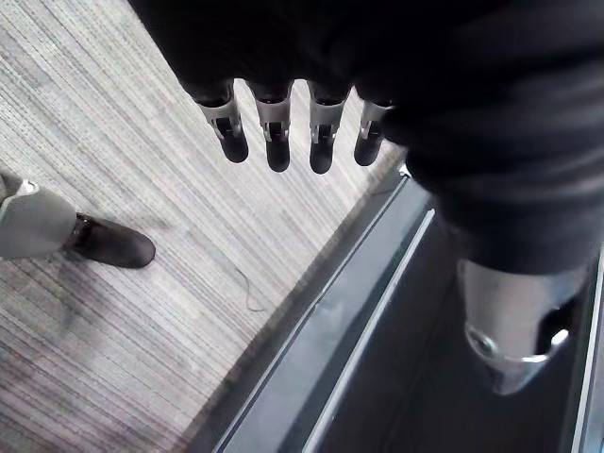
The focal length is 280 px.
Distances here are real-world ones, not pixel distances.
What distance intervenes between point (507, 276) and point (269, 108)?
11.3 cm

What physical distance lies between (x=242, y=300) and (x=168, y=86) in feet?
1.472

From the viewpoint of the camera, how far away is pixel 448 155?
0.061 metres

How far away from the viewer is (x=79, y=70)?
48.2 centimetres

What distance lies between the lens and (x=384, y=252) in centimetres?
66.3

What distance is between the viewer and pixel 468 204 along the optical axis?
0.065m

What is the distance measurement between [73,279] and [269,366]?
1.120ft

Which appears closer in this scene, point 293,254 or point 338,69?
point 338,69

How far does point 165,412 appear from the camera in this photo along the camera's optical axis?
1.659ft

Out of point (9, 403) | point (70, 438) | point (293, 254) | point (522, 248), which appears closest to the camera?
point (522, 248)

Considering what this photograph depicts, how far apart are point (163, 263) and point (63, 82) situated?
33.6 cm

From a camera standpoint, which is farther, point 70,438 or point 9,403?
point 70,438

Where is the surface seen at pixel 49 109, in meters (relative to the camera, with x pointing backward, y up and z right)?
(-0.455, 0.198, -0.416)

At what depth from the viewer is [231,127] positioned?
13.8 cm

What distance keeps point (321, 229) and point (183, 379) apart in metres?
0.442

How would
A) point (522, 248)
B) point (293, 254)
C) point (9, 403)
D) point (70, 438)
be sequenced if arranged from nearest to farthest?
point (522, 248) → point (9, 403) → point (70, 438) → point (293, 254)

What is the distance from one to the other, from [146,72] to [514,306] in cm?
67.1

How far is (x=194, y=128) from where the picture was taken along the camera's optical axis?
0.584 meters

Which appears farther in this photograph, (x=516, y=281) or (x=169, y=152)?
(x=169, y=152)

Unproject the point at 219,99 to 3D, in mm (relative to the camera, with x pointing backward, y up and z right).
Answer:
(-110, 51, -35)

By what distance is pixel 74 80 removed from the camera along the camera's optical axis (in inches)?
18.75

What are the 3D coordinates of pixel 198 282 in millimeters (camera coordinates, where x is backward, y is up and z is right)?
(-563, -94, -220)

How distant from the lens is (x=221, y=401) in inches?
21.57
